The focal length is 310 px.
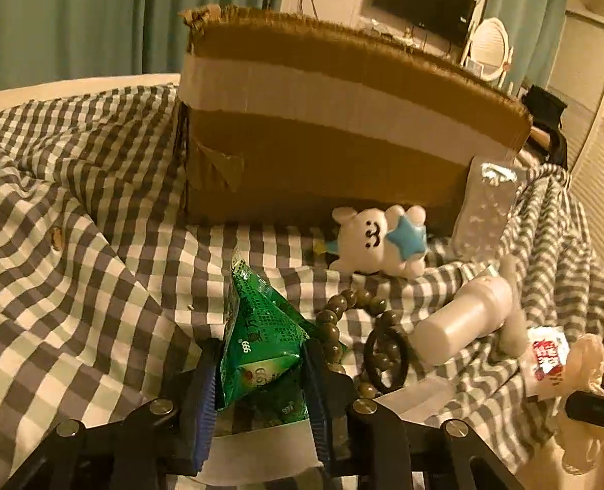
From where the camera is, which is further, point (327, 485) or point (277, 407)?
point (277, 407)

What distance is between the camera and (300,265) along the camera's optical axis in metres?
0.219

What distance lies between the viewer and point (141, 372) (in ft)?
0.409

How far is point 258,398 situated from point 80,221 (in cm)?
14.9

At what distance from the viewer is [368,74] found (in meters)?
0.154

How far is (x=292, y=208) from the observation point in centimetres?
21.8

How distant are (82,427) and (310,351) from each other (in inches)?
3.10

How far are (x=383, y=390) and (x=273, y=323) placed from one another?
87 mm

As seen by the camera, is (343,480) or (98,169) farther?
(98,169)

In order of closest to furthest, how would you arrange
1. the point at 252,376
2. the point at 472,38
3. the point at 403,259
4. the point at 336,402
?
1. the point at 336,402
2. the point at 252,376
3. the point at 403,259
4. the point at 472,38

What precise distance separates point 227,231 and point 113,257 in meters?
0.088

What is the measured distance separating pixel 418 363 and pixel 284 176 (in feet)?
0.473

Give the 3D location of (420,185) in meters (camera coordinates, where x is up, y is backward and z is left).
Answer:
(0.044, -0.218, -0.088)

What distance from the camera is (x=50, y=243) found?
14.5 centimetres

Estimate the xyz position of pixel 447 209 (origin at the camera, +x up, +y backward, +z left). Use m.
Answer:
(0.031, -0.243, -0.123)

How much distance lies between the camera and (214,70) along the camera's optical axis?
0.445 ft

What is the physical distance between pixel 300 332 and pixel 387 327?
0.093 metres

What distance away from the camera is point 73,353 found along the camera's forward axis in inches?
4.58

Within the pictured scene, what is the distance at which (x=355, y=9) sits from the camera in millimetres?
1575

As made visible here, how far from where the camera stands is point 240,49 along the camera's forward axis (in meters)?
0.131

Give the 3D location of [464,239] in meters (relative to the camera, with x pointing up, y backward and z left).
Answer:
(0.007, -0.244, -0.140)

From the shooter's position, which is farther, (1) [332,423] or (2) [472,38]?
(2) [472,38]

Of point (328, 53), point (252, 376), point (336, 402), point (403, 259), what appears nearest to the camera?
point (336, 402)
